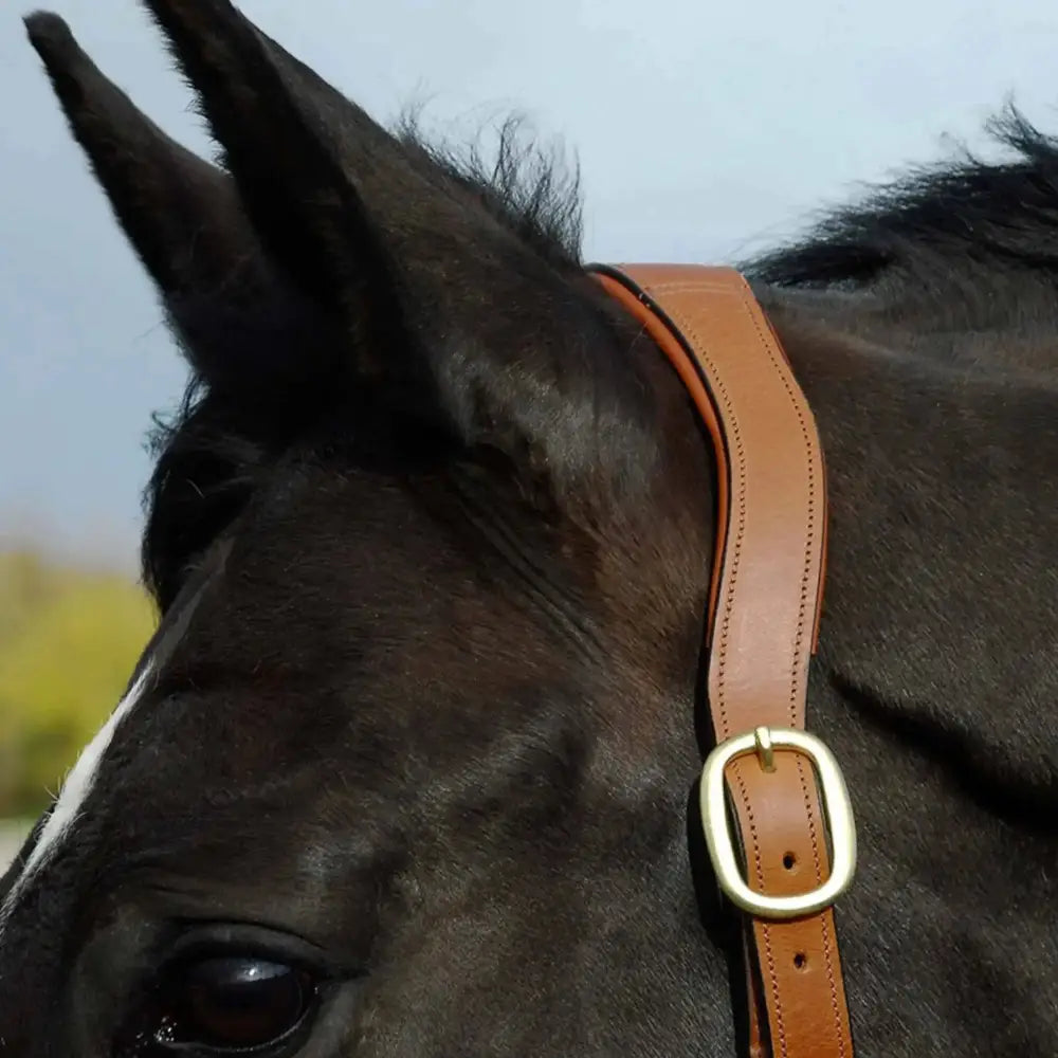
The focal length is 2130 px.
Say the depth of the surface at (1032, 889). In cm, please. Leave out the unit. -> 66.4
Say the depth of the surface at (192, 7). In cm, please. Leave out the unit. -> 61.2
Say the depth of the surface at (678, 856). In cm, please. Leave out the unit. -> 64.7
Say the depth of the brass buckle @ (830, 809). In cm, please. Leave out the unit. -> 63.7
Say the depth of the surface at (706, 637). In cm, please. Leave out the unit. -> 65.5
